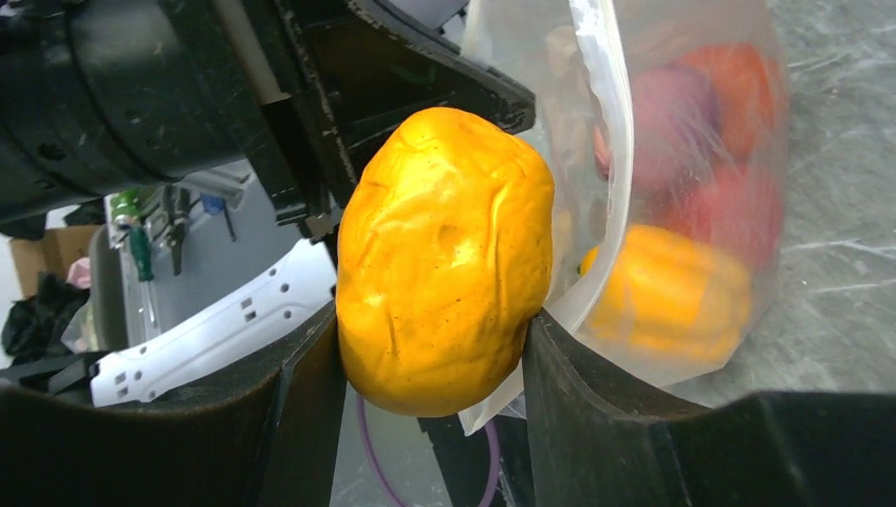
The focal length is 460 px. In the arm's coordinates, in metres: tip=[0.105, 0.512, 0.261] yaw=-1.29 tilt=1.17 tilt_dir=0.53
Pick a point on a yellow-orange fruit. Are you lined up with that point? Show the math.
Yellow-orange fruit: pixel (444, 259)
Spot straight below the gripper: (438, 308)
Offset right in the picture ≈ 0.022 m
Offset up in the picture ≈ 0.007 m
Picture right, in the arm's axes = (cos(yaw), sin(yaw)) = (cos(-1.29), sin(-1.29)) = (0.277, -0.961)
Picture up, in the arm's axes = (-sin(yaw), cos(yaw)) = (0.961, 0.277)
Move = offset right * picture right + offset up * picture up = 0.022 * (0.277, -0.961) + 0.007 * (0.961, 0.277) = (0.013, -0.019) m
Goal = tip + move = (0.105, 0.512) + (0.013, -0.019) = (0.118, 0.493) m
Length of the move = sqrt(0.013^2 + (-0.019)^2) = 0.023 m
Lined up (within 0.02 m)? 0.023 >= 0.02, so no
